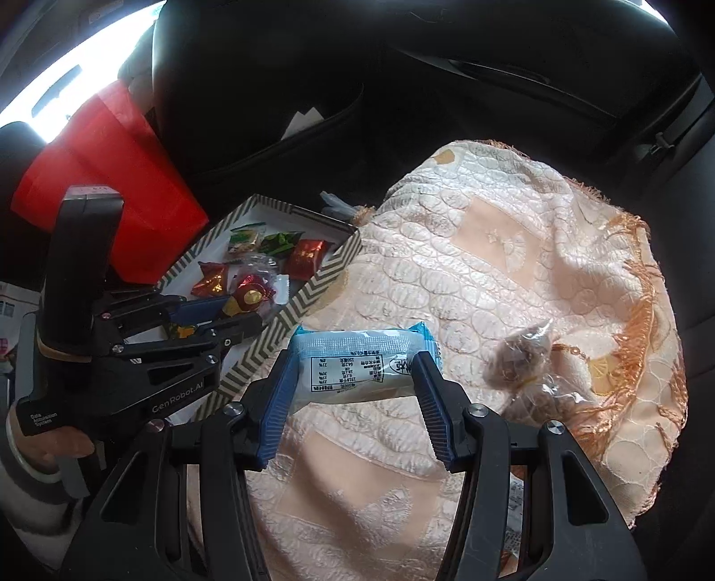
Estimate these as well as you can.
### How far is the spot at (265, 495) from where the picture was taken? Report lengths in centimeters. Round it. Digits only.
19

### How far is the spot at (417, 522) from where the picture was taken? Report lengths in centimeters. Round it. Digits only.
16

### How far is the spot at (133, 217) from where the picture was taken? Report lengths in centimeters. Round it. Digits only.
28

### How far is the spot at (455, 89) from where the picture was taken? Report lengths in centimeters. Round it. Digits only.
49

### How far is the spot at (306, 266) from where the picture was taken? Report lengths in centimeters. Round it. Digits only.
32

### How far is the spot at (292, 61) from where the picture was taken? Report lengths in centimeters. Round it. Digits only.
33

